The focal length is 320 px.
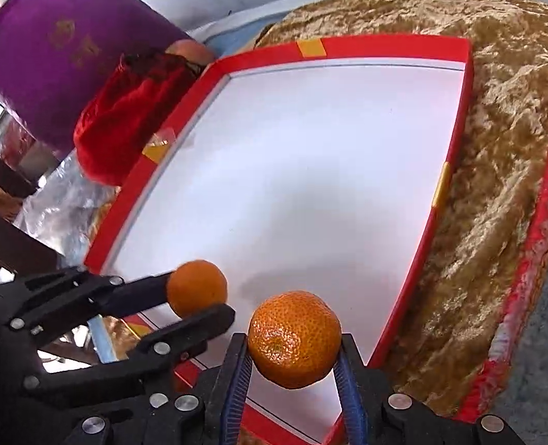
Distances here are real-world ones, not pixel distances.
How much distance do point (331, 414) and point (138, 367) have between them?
91mm

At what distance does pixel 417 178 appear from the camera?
163mm

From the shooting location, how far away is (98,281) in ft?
0.514

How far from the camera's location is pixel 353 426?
0.238 ft

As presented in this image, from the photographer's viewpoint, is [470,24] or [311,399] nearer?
[311,399]

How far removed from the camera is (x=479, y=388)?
9.3 centimetres

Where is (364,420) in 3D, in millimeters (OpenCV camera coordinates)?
(23, 51, 68)

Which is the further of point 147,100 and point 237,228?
point 147,100

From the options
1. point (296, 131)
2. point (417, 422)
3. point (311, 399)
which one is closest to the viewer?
point (417, 422)

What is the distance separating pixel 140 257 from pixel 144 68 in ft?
0.699

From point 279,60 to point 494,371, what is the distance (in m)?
0.297

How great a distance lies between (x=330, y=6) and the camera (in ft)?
0.955

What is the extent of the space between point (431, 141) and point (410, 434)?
0.530 feet

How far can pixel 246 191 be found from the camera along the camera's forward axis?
0.226 metres

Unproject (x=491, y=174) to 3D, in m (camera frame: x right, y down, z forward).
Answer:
(0.115, -0.029, 0.140)

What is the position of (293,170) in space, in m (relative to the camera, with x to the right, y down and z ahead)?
(0.013, -0.035, 0.212)

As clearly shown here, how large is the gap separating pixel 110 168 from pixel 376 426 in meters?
0.339

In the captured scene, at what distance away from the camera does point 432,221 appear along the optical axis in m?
0.127

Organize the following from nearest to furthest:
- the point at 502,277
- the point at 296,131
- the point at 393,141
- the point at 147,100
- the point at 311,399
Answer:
1. the point at 502,277
2. the point at 311,399
3. the point at 393,141
4. the point at 296,131
5. the point at 147,100

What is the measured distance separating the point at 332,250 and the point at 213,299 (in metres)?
0.069

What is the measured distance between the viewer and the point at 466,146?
0.511ft

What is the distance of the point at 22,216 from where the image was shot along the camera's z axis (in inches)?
16.61

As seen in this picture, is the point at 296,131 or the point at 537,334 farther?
the point at 296,131
